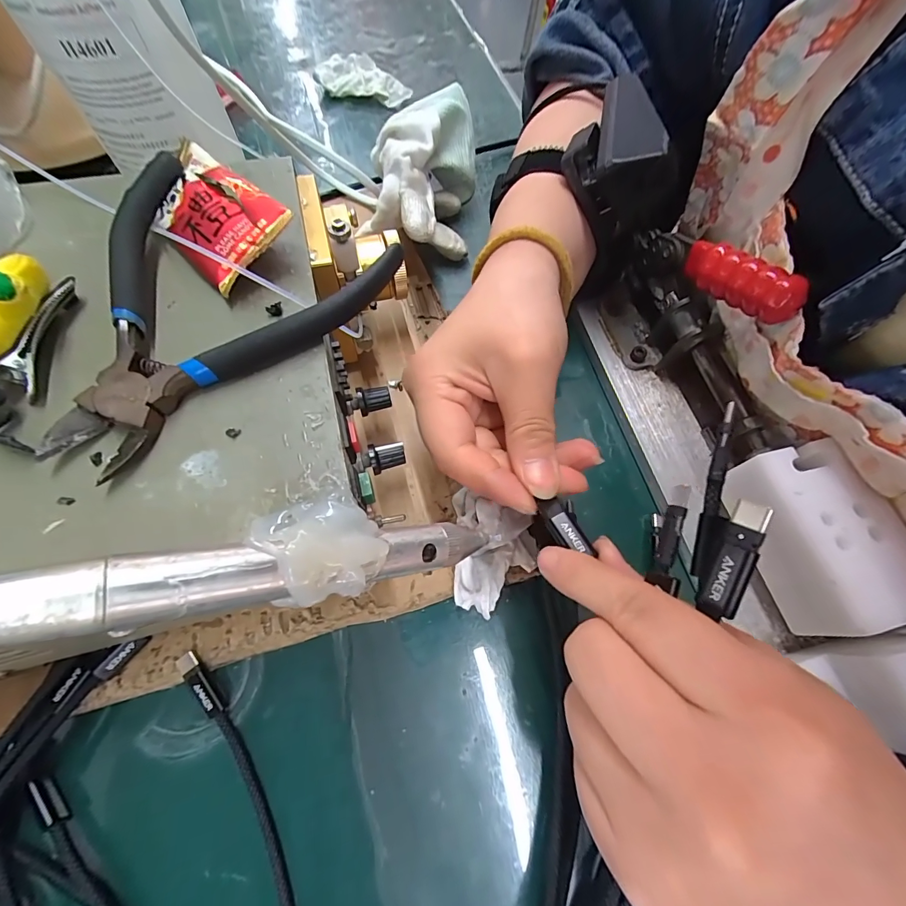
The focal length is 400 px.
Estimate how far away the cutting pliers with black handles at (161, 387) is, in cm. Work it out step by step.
Edge pixels: (171, 152), (48, 455)
Real size: about 11.4 cm
Apparent size = sqrt((171 - 48)^2 + (455 - 152)^2) = 327 px
Depth = focal length * real size / apparent size = 400 * 11.4 / 327 = 13.9 cm
